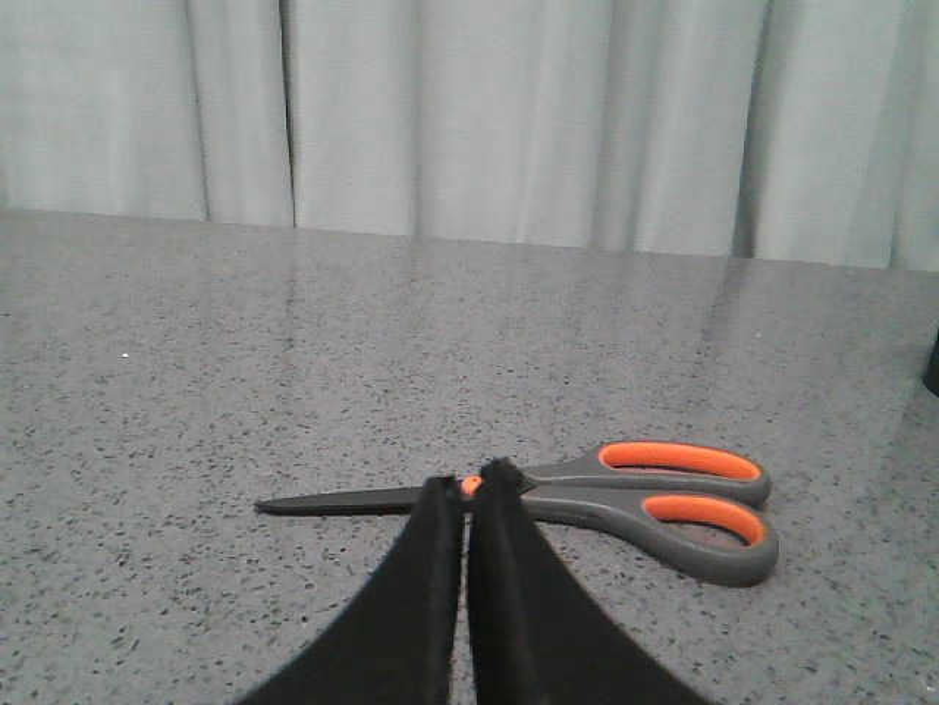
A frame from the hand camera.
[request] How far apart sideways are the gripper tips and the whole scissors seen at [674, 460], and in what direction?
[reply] Right by 0.090 meters
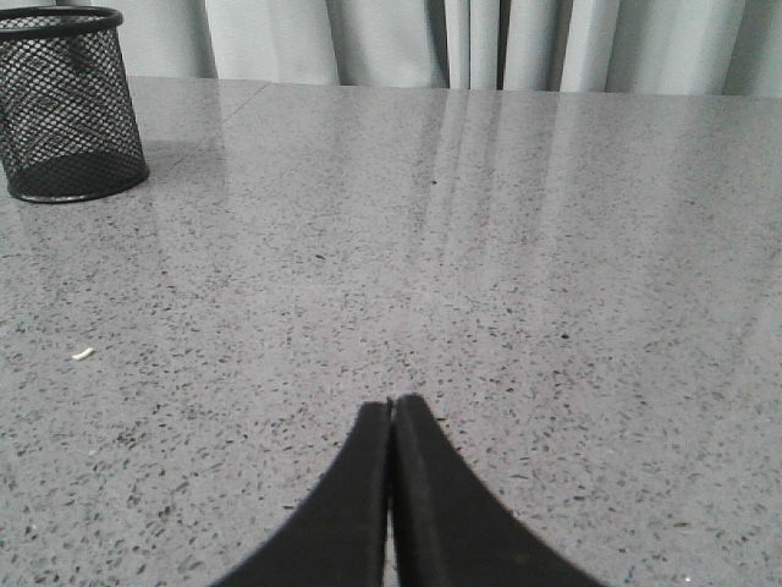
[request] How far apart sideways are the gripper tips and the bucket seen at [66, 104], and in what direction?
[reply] Left by 0.181 meters
